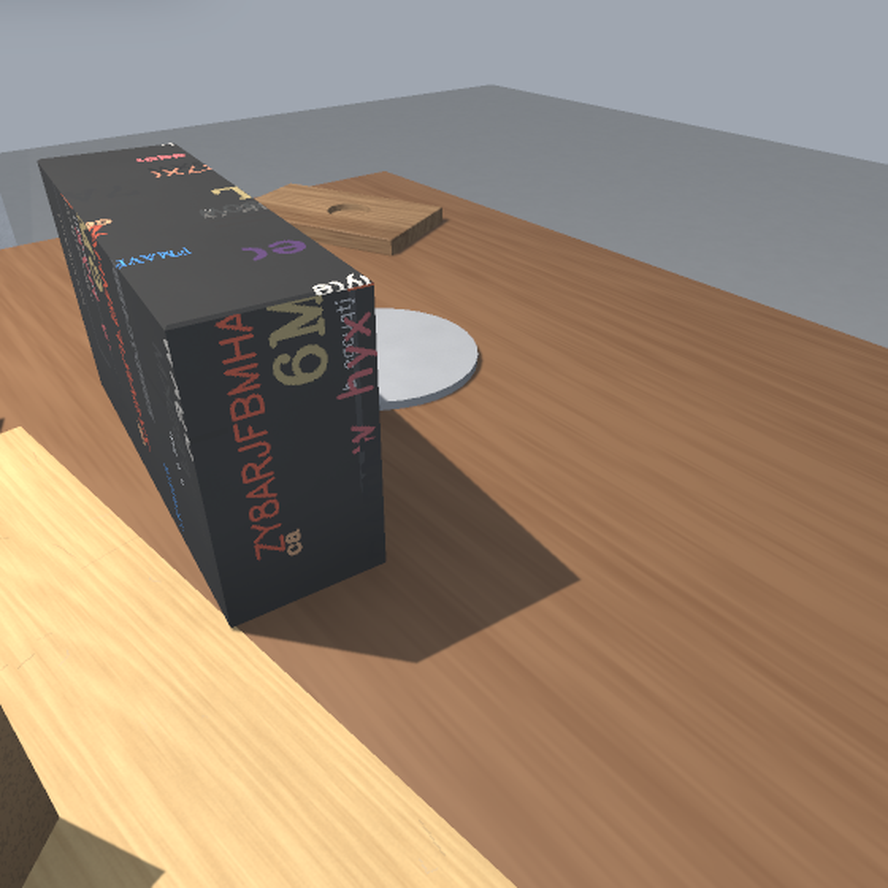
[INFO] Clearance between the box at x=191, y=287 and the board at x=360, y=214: 15.1 cm
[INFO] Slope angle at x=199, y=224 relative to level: 0°
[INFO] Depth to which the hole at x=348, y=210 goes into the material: 0.4 cm
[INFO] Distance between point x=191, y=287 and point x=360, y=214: 34.6 cm
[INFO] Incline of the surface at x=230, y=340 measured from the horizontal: 90°
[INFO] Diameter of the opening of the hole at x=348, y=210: 2.9 cm
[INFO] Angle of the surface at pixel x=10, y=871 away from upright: 0°
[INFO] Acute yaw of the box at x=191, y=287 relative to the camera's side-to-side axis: 57°
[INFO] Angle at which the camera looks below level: 35°
